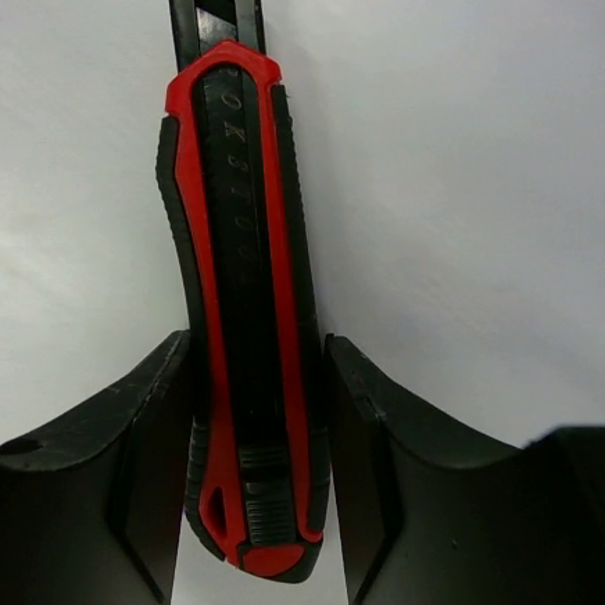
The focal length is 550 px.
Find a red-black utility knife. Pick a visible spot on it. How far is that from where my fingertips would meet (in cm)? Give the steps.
Where the fingertips would meet: pixel (259, 346), depth ≈ 14.9 cm
Red-black utility knife: pixel (228, 167), depth ≈ 12.6 cm
Forward = object depth − fingertip depth = 12.6 − 14.9 = -2.3 cm
Right of the fingertips ≈ -0.7 cm
Down from the fingertips ≈ -4.4 cm
Straight-line distance = √(forward² + right² + down²) = √((-2.3)² + (-0.7)² + (-4.4)²) = 5.0 cm
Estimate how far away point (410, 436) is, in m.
0.077
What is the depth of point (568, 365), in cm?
15.0
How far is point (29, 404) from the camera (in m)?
0.156
